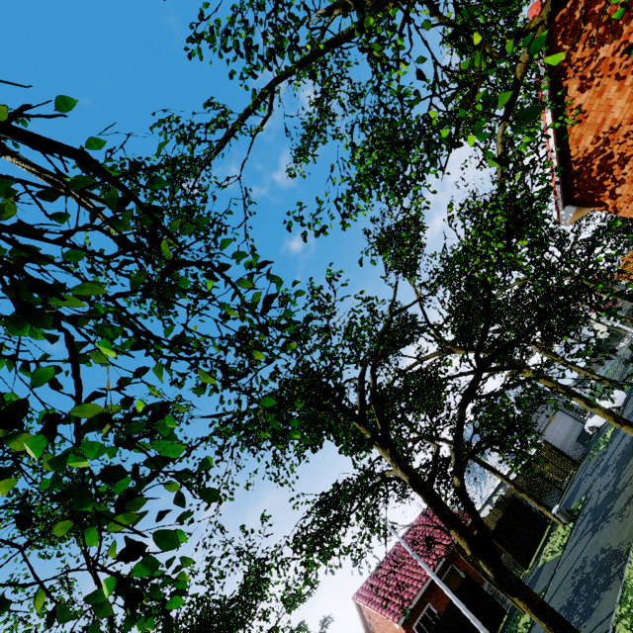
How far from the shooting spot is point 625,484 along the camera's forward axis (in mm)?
15203

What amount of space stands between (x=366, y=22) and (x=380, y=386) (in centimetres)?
1394

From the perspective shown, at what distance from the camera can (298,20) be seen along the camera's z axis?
479 cm

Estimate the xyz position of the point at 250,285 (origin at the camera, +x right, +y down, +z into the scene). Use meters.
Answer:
(-0.58, -0.27, 2.79)

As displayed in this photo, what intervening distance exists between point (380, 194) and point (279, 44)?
3.00m

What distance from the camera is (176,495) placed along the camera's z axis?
69.5 inches

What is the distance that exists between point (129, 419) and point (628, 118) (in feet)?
45.7

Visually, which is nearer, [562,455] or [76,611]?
[76,611]

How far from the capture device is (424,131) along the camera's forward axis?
5.49 metres

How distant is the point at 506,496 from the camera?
3212 cm

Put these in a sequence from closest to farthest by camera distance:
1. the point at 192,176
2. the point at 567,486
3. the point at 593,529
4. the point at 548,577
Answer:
the point at 192,176 < the point at 593,529 < the point at 548,577 < the point at 567,486

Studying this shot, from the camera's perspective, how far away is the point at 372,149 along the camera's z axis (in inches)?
183

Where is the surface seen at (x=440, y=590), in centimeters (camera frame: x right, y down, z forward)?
(904, 2000, 2306)

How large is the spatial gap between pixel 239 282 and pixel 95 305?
1.05 m

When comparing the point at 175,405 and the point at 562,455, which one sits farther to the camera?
the point at 562,455

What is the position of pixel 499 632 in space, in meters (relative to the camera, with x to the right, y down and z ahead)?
(9.98, 17.19, 17.22)

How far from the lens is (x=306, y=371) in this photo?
7.84 meters

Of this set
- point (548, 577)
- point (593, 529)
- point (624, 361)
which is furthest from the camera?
point (624, 361)

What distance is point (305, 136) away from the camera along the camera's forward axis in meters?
8.90

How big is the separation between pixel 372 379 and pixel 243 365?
531 centimetres

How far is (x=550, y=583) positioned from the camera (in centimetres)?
1584

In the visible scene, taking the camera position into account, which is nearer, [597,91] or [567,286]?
[567,286]

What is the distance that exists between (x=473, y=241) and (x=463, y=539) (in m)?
8.88
